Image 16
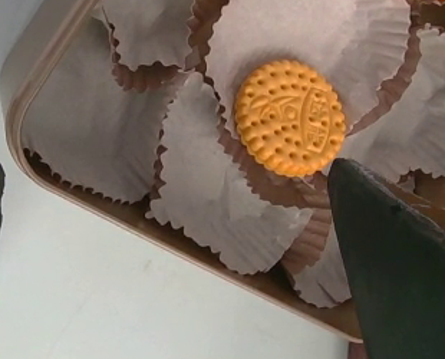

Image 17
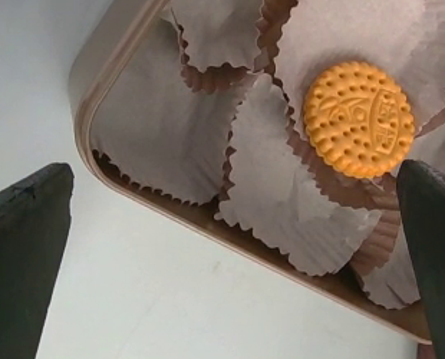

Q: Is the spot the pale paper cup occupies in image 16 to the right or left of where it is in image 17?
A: left
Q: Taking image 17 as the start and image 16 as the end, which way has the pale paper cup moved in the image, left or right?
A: left
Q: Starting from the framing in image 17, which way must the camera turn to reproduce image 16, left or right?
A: right
